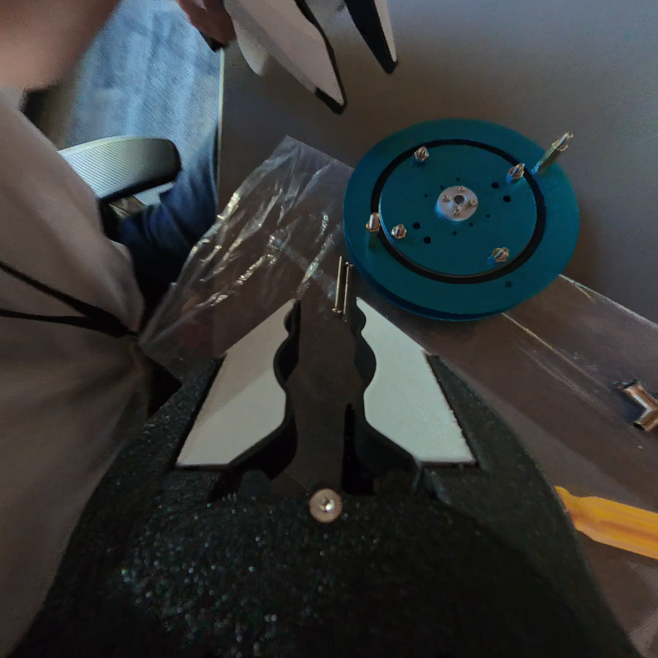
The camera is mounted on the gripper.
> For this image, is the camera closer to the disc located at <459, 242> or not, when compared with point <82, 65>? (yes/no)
Yes.
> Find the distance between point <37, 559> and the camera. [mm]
182 mm.
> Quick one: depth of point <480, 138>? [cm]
15.6 cm.
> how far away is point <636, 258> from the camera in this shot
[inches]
6.2 in.
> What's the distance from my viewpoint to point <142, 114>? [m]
1.242 m.
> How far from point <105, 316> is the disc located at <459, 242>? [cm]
24.7 cm.
